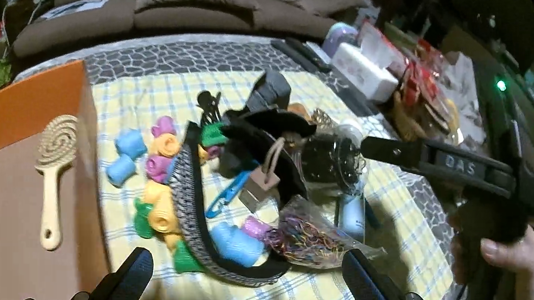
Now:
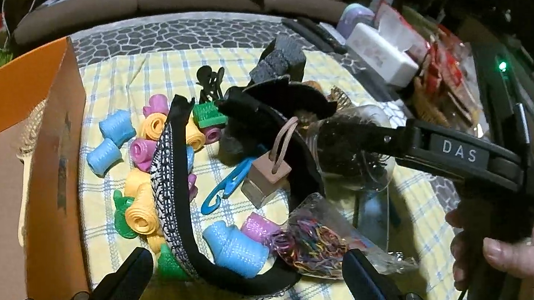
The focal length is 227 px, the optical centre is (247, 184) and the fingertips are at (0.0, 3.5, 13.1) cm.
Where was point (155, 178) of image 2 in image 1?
[175, 186]
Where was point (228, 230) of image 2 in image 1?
[230, 230]
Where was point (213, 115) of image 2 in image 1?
[214, 136]
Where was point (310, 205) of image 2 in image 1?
[294, 204]
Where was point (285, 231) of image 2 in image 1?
[276, 228]
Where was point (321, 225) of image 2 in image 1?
[304, 222]
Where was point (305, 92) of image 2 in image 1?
[290, 118]
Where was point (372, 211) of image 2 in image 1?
[350, 213]
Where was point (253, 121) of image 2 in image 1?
[249, 142]
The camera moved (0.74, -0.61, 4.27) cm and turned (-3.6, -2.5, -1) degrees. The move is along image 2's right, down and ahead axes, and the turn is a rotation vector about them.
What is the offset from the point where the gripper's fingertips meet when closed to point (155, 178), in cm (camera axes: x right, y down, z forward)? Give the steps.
Match in image 1: (175, 186)
Lens distortion: too large to triangulate
Depth by eye ≈ 12.5 cm
Right of the camera ≈ -5.4 cm
Down from the camera ≈ -0.4 cm
From the fingertips = (right, down, depth) − fingertips = (-5.4, -0.4, 12.5) − (0.0, 3.5, 13.1) = (-5.4, -3.9, -0.6) cm
Between the fingers? no
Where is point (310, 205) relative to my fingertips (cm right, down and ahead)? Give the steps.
Match in image 1: (294, 204)
Lens distortion: small
With the camera's turn undone = (294, 204) rotated by (3.6, 2.5, 1) degrees = (304, 191)
Disparity in y = 191 − 205 = -14 px
Pixels from centre = 191 − 184 = 7 px
Depth = (focal length × move down − pixels from centre × move ahead) / disparity = (227 × (-0.61) − 7 × 4.27) / (-14) = (-138.47 − 29.89) / (-14) = -168.36 / (-14) = 12.0 cm
Right of the camera = (x − centre x) × depth / focal length = (310 − 247) × 12.0 / 227 = 3.3 cm
Down from the camera = (y − centre y) × depth / focal length = (205 − 184) × 12.0 / 227 = 1.1 cm
From the fingertips = (right, down, depth) − fingertips = (3.3, 1.1, 12.0) − (0.0, 3.5, 13.1) = (3.3, -2.4, -1.1) cm
Between the fingers? no
